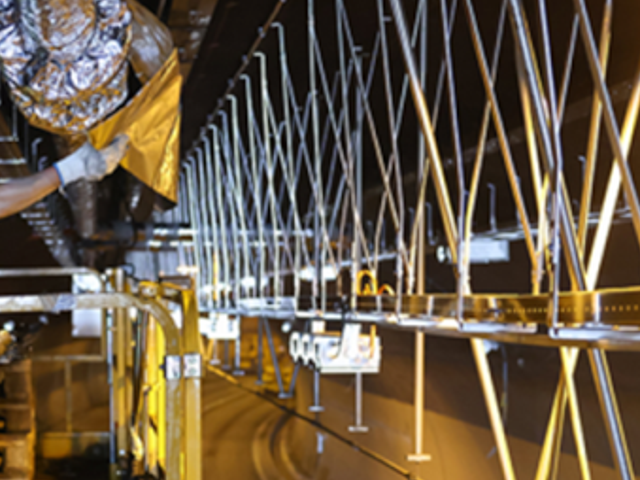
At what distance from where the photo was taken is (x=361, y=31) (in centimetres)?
776

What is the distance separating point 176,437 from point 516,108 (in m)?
5.63

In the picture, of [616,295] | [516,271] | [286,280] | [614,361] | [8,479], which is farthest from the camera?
[286,280]

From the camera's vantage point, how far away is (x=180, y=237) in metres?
17.9

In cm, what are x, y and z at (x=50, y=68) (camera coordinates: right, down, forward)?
(-116, -73, 410)

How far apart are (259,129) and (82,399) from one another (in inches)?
491

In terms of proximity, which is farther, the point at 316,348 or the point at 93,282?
the point at 93,282

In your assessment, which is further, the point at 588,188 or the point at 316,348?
the point at 316,348

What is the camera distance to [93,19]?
13.4 ft

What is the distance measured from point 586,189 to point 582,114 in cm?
271

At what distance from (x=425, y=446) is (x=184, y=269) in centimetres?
1053

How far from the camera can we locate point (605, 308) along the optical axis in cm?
310

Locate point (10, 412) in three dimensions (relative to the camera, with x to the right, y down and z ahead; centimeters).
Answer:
(-183, 102, 554)

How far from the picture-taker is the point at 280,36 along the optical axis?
7.26m

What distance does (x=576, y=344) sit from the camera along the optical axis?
3.24 metres

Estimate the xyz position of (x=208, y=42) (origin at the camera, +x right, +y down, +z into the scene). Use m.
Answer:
(-0.92, -1.61, 7.91)

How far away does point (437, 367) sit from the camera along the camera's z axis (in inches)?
383

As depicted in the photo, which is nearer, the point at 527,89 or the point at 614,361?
the point at 527,89

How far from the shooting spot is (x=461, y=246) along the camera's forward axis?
13.7ft

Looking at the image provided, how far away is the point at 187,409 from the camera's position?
116 inches

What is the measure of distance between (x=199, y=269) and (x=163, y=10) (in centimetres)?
709

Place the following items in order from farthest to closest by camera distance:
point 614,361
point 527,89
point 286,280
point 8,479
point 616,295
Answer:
point 286,280
point 614,361
point 8,479
point 527,89
point 616,295

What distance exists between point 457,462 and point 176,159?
5685 mm
